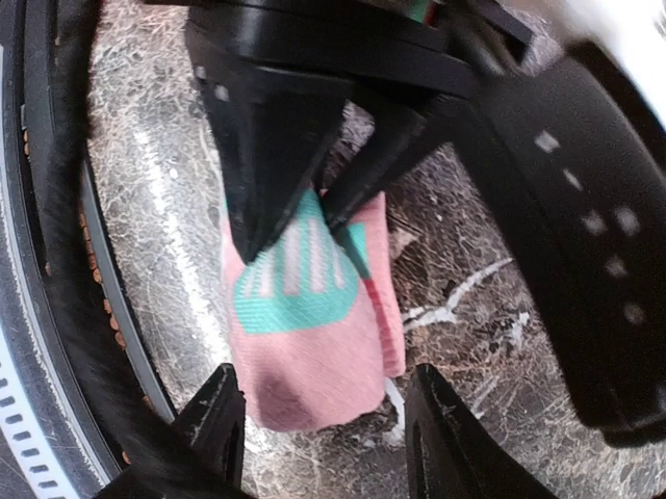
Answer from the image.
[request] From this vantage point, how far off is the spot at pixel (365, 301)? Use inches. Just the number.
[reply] 4.6
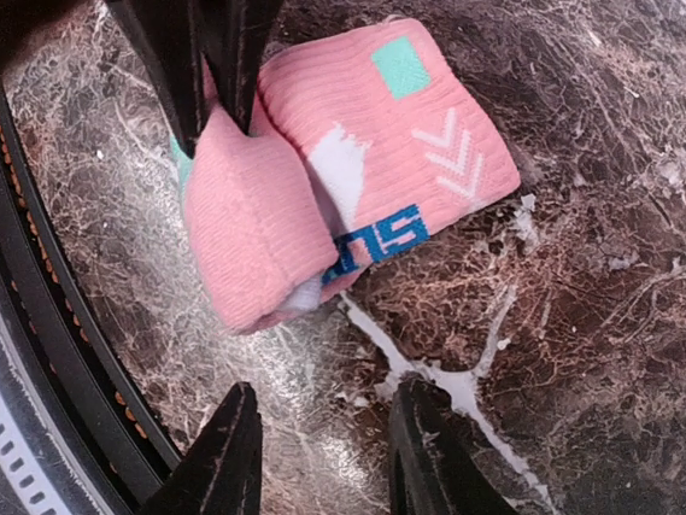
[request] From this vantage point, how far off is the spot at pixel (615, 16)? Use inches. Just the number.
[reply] 5.7
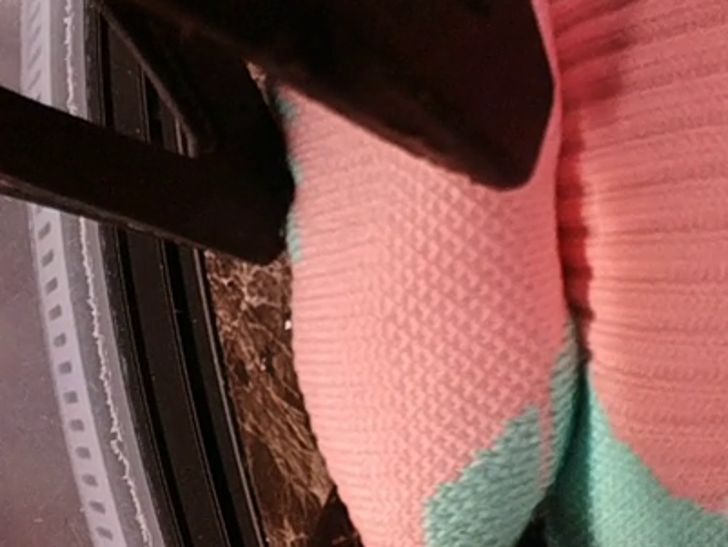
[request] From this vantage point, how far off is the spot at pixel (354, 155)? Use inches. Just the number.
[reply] 2.6
